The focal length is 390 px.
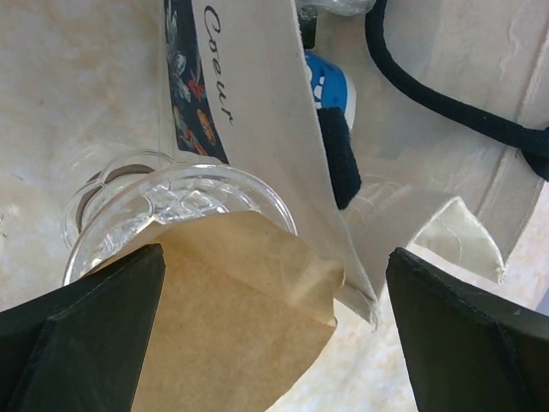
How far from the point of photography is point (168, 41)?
0.926ft

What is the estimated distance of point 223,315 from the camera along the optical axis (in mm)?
185

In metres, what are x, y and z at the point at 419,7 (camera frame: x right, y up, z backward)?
(0.106, 0.145, -0.284)

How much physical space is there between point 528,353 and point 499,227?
0.585ft

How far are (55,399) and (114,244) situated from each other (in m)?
0.08

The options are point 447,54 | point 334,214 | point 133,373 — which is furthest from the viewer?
point 447,54

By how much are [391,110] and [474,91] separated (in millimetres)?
65

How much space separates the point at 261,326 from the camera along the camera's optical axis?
0.594 ft

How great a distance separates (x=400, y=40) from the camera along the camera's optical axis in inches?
11.71

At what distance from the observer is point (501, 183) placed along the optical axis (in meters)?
0.23

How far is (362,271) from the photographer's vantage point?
15.4 cm

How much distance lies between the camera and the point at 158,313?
0.602 feet

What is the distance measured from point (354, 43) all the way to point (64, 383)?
326 millimetres

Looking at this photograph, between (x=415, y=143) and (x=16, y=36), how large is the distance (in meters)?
0.30

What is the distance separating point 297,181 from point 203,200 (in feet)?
0.14

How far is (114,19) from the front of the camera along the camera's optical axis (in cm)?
30.9

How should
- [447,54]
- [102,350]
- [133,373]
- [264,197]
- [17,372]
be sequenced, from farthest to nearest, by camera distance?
[447,54] → [264,197] → [133,373] → [102,350] → [17,372]

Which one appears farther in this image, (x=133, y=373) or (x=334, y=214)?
(x=334, y=214)

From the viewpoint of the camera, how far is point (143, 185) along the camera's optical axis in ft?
0.48

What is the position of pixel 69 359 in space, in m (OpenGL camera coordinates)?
(-0.045, -0.034, -0.083)

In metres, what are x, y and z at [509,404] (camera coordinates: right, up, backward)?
(0.043, -0.037, -0.071)

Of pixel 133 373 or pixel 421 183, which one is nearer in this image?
pixel 133 373

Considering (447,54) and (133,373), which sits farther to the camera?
(447,54)
